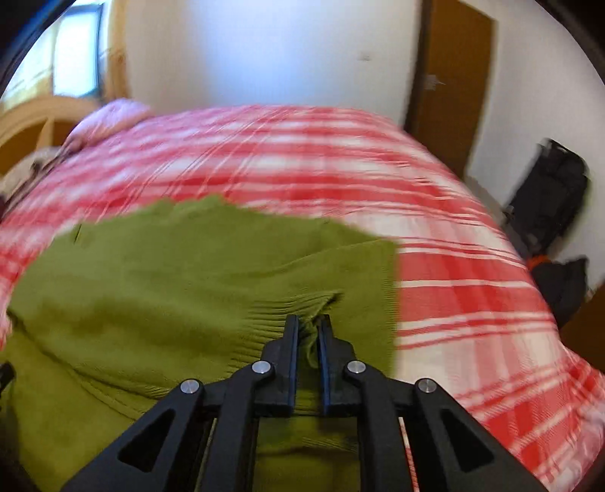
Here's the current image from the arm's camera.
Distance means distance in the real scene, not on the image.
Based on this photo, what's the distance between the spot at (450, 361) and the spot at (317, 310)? Estimated: 10.0 centimeters.
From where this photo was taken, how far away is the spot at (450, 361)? The depth is 12.5 centimeters.
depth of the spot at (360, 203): Estimated at 26.2 centimeters.
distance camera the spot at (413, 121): Close to 158.4 centimeters.
